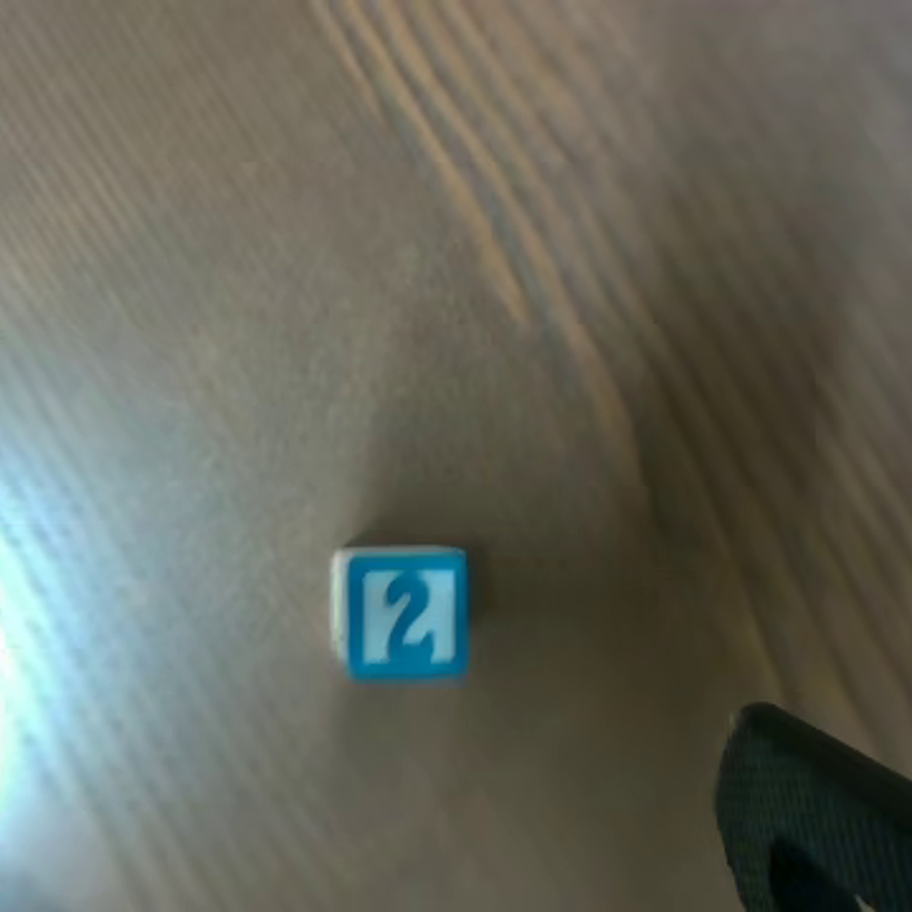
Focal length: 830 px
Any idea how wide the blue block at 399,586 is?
Approximately 32 mm.
